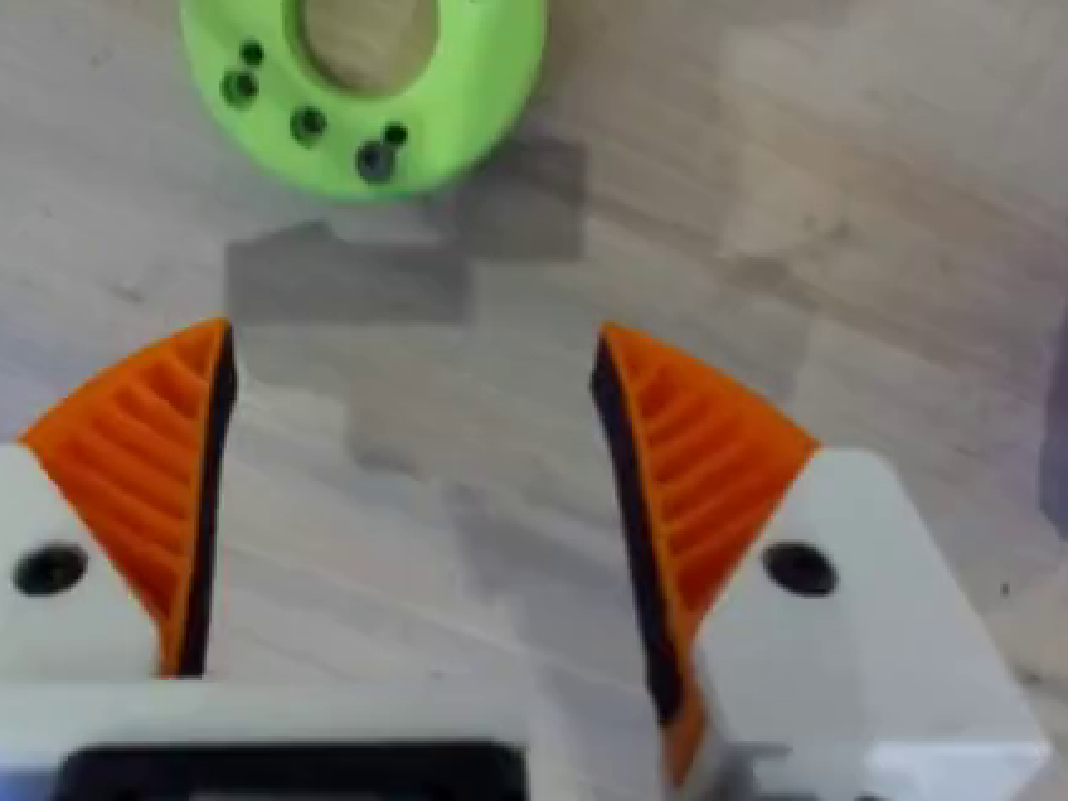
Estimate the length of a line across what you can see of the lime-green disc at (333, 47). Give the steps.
Physical size ≈ 8.5 cm
Edge pixels: (185, 47), (542, 47)
Size in pixels = 542 - 185 = 357 px
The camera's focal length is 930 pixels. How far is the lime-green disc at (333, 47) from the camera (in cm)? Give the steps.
Depth = focal length × physical size / size in pixels = 930 × 8.5 / 357 = 22.1 cm
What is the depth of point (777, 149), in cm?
24.5
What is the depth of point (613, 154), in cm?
24.7
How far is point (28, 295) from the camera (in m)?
0.266
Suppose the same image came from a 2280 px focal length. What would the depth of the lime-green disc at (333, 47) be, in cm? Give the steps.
Depth = focal length × physical size / size in pixels = 2280 × 8.5 / 357 = 54.3 cm
